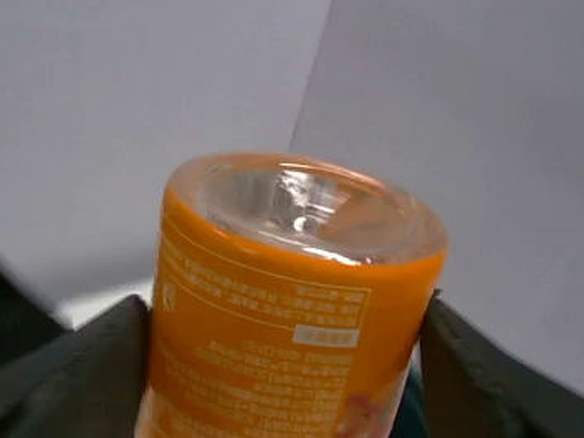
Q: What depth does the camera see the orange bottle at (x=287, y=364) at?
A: 12 centimeters
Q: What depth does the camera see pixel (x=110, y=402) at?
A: 12 centimeters
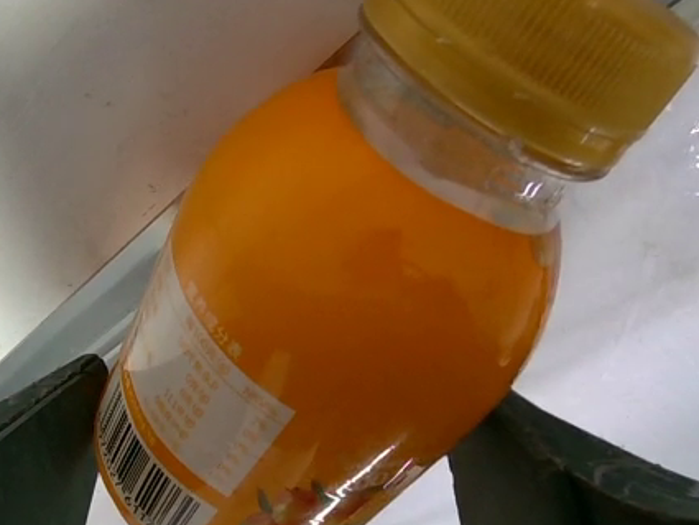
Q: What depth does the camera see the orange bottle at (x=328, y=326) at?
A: 8 centimeters
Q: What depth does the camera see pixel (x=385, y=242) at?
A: 8 centimeters
